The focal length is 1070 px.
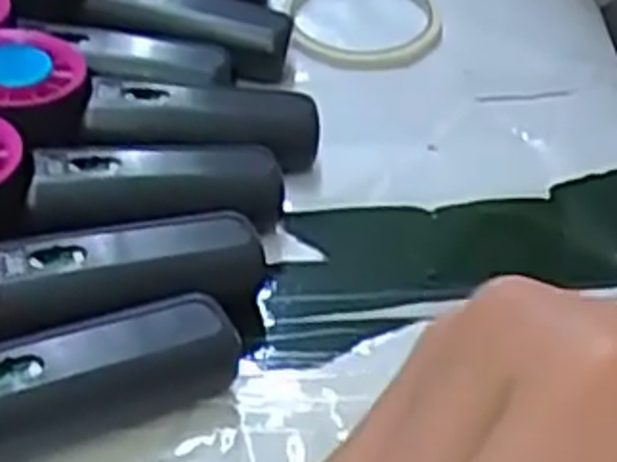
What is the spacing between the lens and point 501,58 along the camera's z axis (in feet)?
1.821

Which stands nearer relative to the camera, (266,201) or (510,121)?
(266,201)

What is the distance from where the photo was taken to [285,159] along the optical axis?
0.476m

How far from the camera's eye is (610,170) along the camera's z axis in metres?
0.491

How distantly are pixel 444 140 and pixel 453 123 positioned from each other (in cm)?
1.4

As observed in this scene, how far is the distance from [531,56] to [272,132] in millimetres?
167

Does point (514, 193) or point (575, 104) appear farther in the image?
point (575, 104)

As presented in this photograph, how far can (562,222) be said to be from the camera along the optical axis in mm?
490

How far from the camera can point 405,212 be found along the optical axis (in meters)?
0.472

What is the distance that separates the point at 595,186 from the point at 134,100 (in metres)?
0.213

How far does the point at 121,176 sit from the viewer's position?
1.404 ft

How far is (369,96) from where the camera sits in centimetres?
52.9

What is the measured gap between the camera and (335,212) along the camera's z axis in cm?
46.8

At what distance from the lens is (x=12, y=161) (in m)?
0.407

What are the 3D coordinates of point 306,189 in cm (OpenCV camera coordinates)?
(-0.1, -1.8, 47.1)

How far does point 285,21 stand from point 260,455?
23.9 cm

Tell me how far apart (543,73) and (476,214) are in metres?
0.117

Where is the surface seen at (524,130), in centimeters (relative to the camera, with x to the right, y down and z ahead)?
(10.5, -4.9, 51.0)

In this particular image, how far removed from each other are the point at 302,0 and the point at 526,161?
0.544 feet

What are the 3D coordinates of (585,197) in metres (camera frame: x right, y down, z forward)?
(0.129, -0.016, 0.488)
